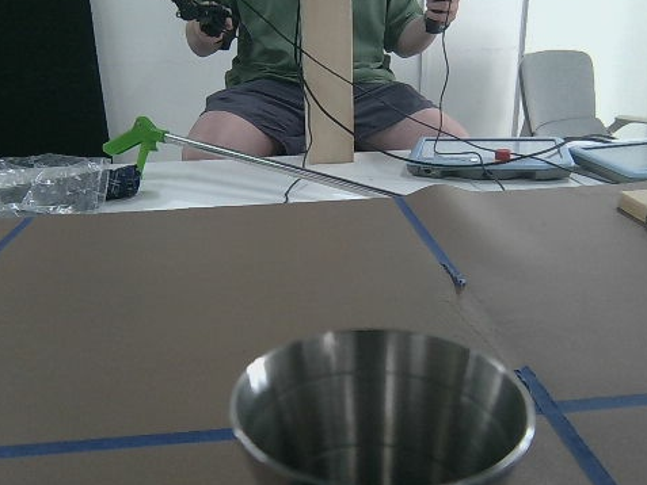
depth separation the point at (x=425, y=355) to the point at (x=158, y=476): 6.8 centimeters
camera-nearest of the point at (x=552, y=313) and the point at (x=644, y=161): the point at (x=552, y=313)
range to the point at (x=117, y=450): 31.7 centimeters
